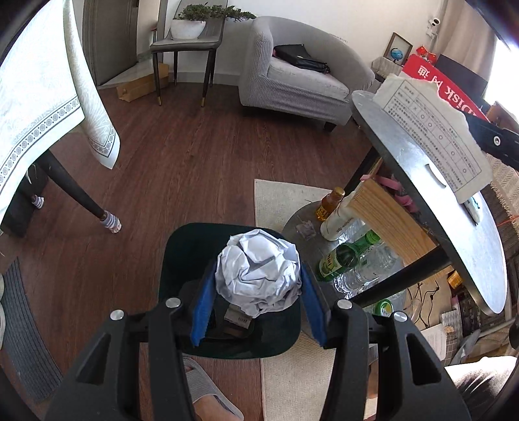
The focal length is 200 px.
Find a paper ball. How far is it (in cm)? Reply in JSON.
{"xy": [259, 280], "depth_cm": 9.5}
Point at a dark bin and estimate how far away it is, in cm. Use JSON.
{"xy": [182, 255], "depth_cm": 37.1}
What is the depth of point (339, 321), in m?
0.067
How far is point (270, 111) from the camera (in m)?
1.187
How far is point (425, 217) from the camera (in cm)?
12.1
